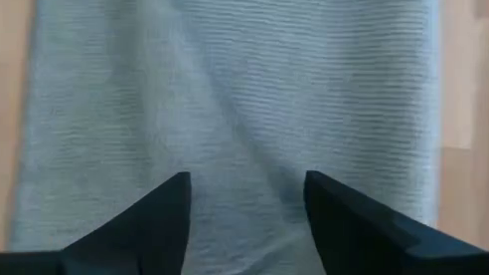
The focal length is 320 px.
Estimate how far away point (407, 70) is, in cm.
11.9
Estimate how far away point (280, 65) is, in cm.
12.6
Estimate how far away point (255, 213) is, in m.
0.120
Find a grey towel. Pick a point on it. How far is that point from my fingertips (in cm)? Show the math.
Where the fingertips would meet: pixel (251, 184), depth: about 10.9 cm
Grey towel: pixel (234, 67), depth: about 12.9 cm
Ahead = object depth - fingertip depth = 12.9 - 10.9 = 2.0 cm
Right of the fingertips: about -0.5 cm
Down from the fingertips: about -4.3 cm
Straight-line distance = sqrt(ahead^2 + right^2 + down^2) = sqrt(2.0^2 + (-0.5)^2 + (-4.3)^2) = 4.8 cm
